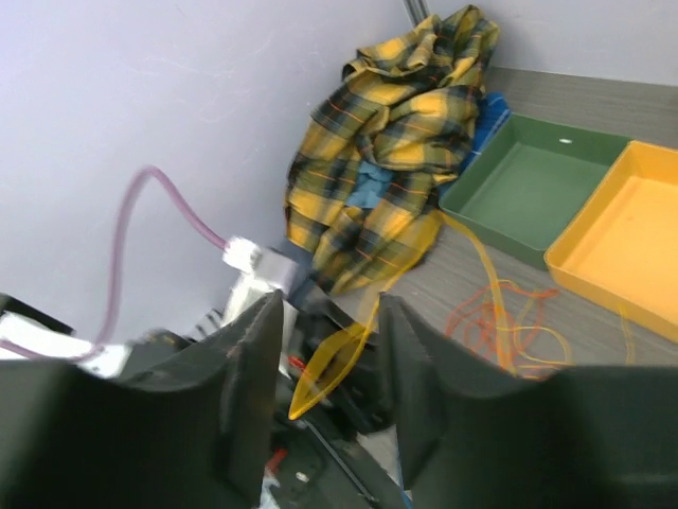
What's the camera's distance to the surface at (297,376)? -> 0.272 m
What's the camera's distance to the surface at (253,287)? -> 0.258 m
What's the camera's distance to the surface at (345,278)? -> 0.680 m
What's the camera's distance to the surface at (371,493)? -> 0.534 m
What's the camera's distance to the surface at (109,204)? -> 0.643 m
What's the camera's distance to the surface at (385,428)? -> 0.308 m
